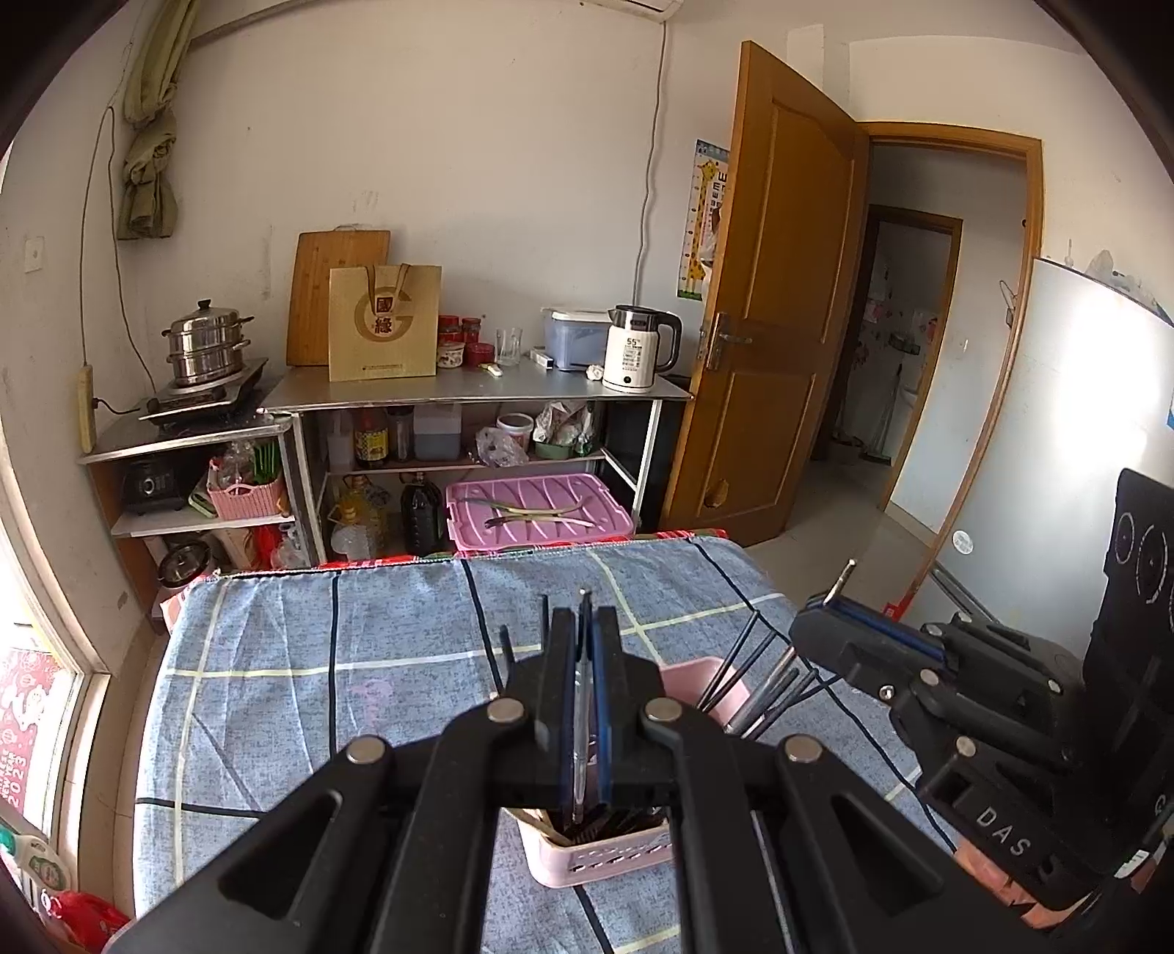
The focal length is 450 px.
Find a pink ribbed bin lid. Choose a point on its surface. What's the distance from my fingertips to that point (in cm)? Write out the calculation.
Where the fingertips would meet: pixel (580, 622), depth ~ 13.1 cm
Pink ribbed bin lid: pixel (565, 493), depth ~ 148.4 cm
Ahead = object depth - fingertip depth = 148.4 - 13.1 = 135.3 cm
Right of the fingertips ~ -5.0 cm
Down from the fingertips ~ -7.2 cm
Straight-line distance = sqrt(ahead**2 + right**2 + down**2) = sqrt(135.3**2 + (-5.0)**2 + (-7.2)**2) = 135.6 cm
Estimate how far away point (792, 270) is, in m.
1.249
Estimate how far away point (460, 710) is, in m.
0.367
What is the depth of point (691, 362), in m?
1.581
